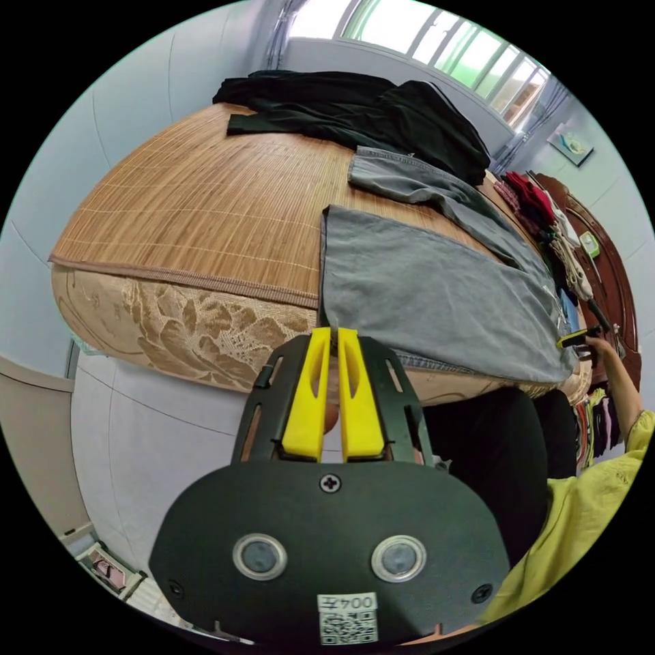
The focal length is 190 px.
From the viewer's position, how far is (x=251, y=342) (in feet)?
0.82

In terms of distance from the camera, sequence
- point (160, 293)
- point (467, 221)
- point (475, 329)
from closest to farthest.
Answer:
point (160, 293) → point (475, 329) → point (467, 221)

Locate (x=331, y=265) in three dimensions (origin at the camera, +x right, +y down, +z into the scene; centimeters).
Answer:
(0.1, -9.4, 26.2)

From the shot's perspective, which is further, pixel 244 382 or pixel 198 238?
pixel 244 382

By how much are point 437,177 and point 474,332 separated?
515mm

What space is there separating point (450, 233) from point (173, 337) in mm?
637

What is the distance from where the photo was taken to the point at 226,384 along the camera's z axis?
13.50 inches

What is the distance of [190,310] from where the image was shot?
223 mm

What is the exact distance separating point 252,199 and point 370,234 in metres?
0.22

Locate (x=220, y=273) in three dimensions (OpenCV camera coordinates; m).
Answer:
(-0.149, -0.079, 0.229)

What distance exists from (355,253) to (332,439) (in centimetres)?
90.6

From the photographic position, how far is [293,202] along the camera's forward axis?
1.002 ft

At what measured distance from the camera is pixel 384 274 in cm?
28.6

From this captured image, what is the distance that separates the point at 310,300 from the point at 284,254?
8.4cm

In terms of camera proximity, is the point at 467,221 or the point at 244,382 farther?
the point at 467,221

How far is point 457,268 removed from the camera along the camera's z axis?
349mm

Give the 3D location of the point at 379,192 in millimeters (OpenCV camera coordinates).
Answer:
(112, -322, 369)

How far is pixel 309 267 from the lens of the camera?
26.6 centimetres

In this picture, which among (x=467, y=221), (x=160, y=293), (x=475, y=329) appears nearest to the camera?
(x=160, y=293)

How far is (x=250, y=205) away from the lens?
281 millimetres

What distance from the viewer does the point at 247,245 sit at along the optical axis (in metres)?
0.25

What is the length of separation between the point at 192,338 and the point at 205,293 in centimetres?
7.1
